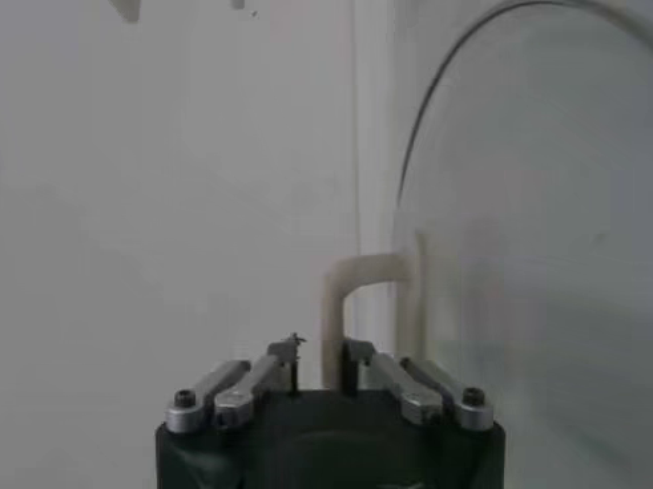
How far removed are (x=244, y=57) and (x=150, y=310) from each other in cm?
32.3

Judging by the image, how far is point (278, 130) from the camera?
0.53 m

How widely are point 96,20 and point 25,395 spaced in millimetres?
445

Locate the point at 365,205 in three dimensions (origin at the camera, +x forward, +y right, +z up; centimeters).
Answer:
(53.6, 4.5, 4.7)

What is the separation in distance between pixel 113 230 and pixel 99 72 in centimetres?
18.7

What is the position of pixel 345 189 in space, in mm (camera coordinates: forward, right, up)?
(548, 22, 68)

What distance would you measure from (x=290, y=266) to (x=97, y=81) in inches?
12.43

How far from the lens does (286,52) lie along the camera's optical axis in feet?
1.75

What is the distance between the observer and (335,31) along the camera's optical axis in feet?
1.78

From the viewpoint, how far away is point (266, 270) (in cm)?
52.7

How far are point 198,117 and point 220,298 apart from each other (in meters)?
0.22

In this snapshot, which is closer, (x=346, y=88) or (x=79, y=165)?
(x=79, y=165)

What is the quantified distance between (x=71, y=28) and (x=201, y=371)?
1.419ft

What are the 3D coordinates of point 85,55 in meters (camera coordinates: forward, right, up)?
(0.491, -0.283, 0.223)

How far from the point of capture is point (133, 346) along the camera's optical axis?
0.50 m

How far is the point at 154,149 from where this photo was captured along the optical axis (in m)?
0.51

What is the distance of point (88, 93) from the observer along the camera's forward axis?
0.49 m

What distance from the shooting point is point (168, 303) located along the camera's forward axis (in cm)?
50.5

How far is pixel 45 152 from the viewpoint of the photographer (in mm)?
483
